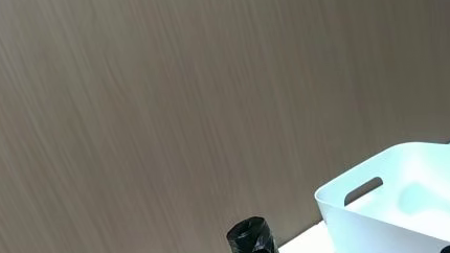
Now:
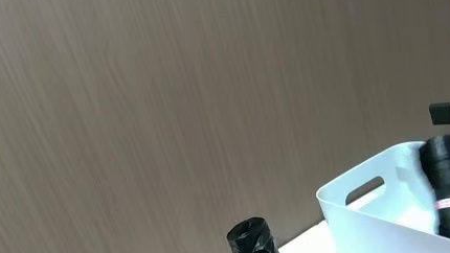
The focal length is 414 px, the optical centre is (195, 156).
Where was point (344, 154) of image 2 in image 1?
[344, 154]
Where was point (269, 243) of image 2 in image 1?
[269, 242]
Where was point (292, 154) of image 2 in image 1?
[291, 154]
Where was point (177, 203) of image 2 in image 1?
[177, 203]
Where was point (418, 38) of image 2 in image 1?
[417, 38]
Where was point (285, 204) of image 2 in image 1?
[284, 204]
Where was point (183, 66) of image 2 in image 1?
[183, 66]
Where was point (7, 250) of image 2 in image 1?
[7, 250]
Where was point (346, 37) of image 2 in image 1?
[346, 37]
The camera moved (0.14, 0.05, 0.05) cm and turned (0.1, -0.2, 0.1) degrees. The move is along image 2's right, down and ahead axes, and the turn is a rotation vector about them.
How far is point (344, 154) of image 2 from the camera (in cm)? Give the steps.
In image 1: (344, 154)
Lens distortion: small
Without the rotation = (344, 154) rotated by (-0.1, 0.2, -0.1) degrees = (346, 154)
Shift in x = 346 − 344 = 2 px, too small to triangulate
Depth ≈ 70.1 cm
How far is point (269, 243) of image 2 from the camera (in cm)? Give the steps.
In image 1: (269, 242)
Lens distortion: small
Without the rotation = (269, 242) rotated by (-0.1, 0.2, -0.1) degrees = (271, 243)
Shift in x = 271 − 269 = 2 px, too small to triangulate
Depth ≈ 40.1 cm
